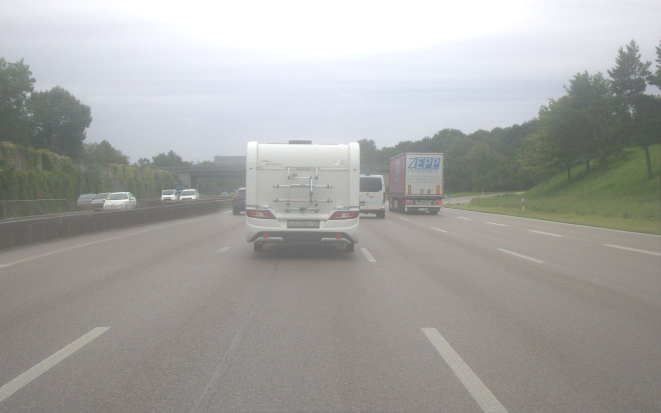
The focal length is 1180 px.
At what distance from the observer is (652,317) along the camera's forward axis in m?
14.2

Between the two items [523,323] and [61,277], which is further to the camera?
[61,277]

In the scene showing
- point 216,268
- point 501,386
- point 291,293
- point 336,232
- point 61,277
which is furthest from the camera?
point 336,232

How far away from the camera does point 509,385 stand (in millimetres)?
9268

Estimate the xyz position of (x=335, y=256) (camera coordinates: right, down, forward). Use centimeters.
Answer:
(17, 119, 2620)

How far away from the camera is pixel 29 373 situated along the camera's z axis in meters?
9.50

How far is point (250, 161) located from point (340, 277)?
481 centimetres

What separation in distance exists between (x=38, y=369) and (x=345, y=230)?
1444 centimetres

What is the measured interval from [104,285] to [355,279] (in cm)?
417

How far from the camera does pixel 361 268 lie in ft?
73.7

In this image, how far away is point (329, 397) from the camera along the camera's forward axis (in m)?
8.63

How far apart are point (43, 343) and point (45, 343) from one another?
0.02 meters

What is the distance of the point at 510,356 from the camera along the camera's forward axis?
10.4 m

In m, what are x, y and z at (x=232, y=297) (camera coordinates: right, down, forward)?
(-1.31, 1.30, 16.14)

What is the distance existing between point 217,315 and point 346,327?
197 cm

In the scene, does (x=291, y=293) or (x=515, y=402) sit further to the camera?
(x=291, y=293)

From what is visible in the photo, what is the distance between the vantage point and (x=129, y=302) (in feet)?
50.6

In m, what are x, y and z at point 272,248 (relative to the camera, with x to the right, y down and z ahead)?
(-1.13, 0.93, 23.91)

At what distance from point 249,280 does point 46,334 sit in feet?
24.7

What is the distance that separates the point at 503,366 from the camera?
10295mm

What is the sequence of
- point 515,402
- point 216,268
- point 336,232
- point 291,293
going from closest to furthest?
1. point 515,402
2. point 291,293
3. point 216,268
4. point 336,232

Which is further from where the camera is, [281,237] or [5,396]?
[281,237]

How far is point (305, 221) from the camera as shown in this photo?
2414cm
